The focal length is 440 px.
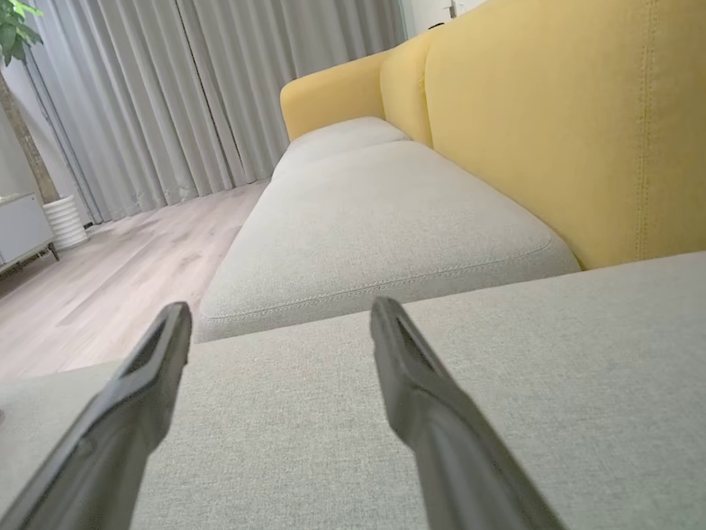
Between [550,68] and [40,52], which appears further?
[40,52]

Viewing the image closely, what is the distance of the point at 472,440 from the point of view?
73mm

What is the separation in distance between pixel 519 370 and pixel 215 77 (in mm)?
3668

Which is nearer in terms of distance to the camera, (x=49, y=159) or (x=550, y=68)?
(x=550, y=68)

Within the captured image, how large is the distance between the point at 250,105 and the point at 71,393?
3447 mm

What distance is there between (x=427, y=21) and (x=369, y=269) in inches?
97.00

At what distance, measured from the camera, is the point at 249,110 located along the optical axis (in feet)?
11.602

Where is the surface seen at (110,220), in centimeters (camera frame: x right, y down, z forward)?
(-218.7, -41.0, 374.0)

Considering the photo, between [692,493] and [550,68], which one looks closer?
[692,493]

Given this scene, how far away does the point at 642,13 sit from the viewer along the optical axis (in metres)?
0.502

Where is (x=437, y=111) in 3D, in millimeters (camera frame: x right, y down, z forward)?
(247, -463, 1420)

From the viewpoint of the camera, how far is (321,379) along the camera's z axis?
355mm

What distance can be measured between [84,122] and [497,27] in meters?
3.684

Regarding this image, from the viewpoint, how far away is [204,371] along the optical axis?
1.335 feet

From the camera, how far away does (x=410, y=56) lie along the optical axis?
1.678m

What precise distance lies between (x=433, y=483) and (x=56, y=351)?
175.5 centimetres

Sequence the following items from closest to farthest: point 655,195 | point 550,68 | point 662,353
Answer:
point 662,353 < point 655,195 < point 550,68

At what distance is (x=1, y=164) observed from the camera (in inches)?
109.66

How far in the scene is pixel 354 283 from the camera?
24.83 inches

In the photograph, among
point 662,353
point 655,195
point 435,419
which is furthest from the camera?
point 655,195

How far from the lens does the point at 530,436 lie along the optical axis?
270 mm

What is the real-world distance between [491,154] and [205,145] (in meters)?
3.125

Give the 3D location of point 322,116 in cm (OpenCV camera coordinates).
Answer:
(-19.1, -91.0, 277.4)
